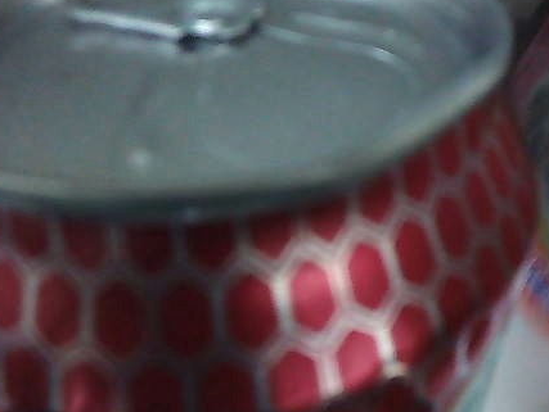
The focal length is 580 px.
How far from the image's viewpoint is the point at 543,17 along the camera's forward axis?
0.466 meters

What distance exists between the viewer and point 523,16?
47.3 centimetres

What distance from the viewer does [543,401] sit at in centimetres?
33.7

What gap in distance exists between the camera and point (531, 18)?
467 mm
